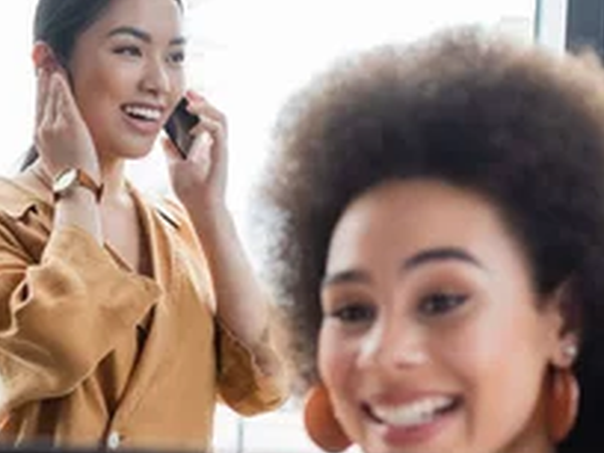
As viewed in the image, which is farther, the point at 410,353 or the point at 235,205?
the point at 235,205

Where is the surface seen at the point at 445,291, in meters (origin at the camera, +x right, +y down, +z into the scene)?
(0.08, 0.04, 0.91)

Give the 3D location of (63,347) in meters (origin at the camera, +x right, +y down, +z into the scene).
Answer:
(-0.21, 0.11, 1.47)

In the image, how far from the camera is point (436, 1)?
2.17m

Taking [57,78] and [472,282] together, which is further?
[57,78]

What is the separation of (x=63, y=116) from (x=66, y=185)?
8cm

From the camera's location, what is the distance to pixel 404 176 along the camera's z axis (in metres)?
0.95

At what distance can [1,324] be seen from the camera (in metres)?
1.49

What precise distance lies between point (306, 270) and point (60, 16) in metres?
0.76

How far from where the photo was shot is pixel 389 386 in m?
0.90

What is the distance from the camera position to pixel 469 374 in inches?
35.7

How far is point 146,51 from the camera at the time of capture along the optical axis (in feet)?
5.52

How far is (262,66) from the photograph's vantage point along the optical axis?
222 centimetres

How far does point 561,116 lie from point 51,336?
0.64 metres

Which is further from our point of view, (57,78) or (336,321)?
(57,78)

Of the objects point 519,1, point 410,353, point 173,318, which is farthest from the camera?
point 519,1

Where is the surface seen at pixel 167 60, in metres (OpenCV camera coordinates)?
(-0.14, -0.17, 1.71)

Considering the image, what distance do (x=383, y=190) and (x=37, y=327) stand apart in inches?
23.0

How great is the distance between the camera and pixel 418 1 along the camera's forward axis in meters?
2.18

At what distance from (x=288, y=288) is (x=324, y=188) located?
0.08 metres

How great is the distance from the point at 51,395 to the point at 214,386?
0.21 metres

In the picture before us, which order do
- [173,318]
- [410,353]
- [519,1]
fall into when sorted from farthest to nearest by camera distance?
[519,1], [173,318], [410,353]

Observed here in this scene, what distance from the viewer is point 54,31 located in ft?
5.53
